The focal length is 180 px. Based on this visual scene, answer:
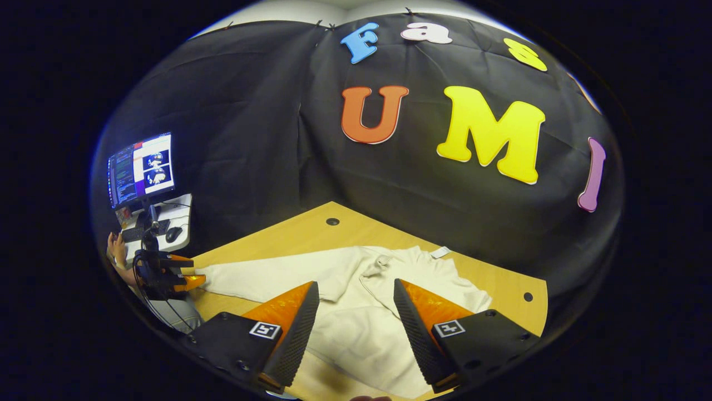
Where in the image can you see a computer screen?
(141, 170)

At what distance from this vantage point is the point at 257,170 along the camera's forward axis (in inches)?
32.03

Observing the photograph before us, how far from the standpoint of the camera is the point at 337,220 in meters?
0.724

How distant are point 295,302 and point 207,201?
1.129m

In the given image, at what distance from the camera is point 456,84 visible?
0.395m

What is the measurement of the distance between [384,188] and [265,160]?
0.601 meters

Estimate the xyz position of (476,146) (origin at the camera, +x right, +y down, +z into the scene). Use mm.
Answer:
(376, -206, 437)

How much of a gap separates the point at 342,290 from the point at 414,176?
1.575 ft

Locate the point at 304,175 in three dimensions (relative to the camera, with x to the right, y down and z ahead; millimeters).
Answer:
(-286, -182, 940)

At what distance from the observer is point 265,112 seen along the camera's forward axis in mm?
662

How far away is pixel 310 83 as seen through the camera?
65.9 cm

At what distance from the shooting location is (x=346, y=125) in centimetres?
70.2

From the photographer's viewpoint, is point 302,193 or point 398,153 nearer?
point 398,153

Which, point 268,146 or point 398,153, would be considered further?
point 268,146

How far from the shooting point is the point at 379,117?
0.611 meters

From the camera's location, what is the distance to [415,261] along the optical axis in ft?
1.701

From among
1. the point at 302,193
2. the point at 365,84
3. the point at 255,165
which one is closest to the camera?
the point at 365,84

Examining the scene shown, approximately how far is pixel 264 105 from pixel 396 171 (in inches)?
28.07
